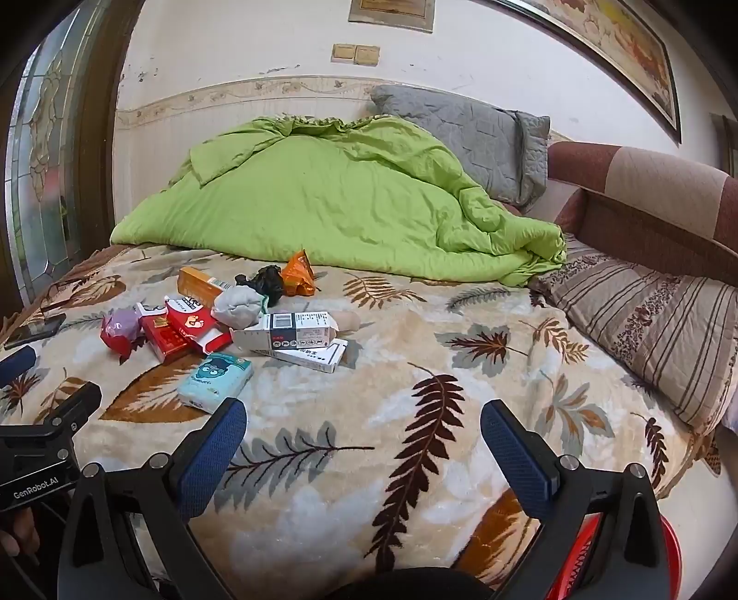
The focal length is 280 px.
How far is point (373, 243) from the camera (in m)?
0.63
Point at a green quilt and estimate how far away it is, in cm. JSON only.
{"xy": [370, 195], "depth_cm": 68.2}
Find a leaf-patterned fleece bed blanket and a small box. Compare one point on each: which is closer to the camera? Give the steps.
Leaf-patterned fleece bed blanket: pixel (360, 469), depth ≈ 20.7 cm
Small box: pixel (288, 330), depth ≈ 30.2 cm
Depths: 20.7 < 30.2
Answer: leaf-patterned fleece bed blanket
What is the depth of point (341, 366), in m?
0.32
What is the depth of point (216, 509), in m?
0.15
